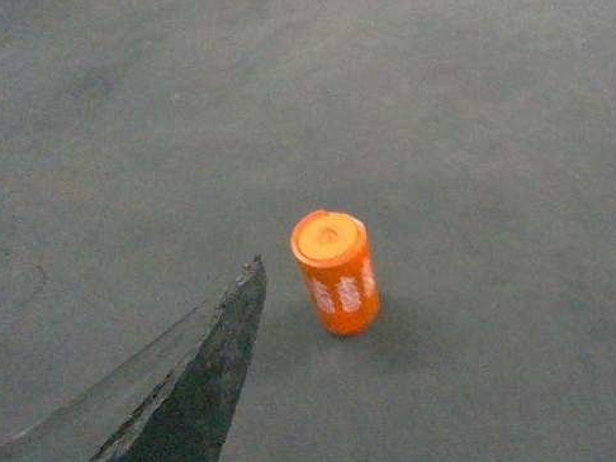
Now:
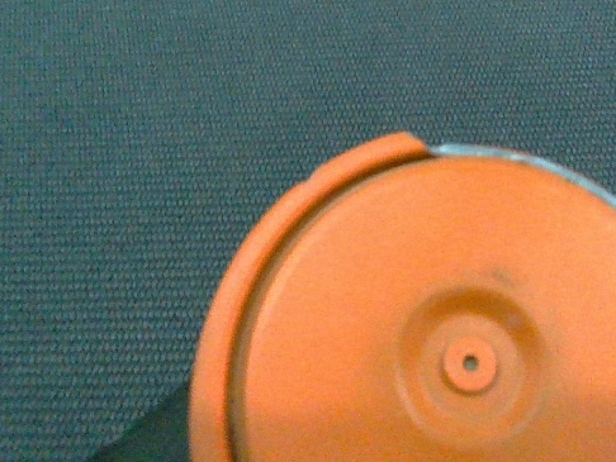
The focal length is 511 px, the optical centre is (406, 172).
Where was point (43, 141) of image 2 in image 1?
[206, 248]
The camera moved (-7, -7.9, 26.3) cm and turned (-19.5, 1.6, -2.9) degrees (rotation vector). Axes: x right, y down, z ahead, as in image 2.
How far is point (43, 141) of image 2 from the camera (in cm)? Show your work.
Match in image 1: (206, 248)
Lens distortion: small
With the camera's turn undone = (206, 248) rotated by (19.5, -1.6, 2.9) degrees = (188, 61)
Parallax in x = 188 − 43 = 145 px
Pixels from centre = 188 − 406 = -218 px
Depth = (focal length × move right − pixels from centre × move ahead) / parallax = (511 × (-7) − (-218) × 26.3) / 145 = (-3577 − (-5733.4)) / 145 = 2156.4 / 145 = 14.9 cm
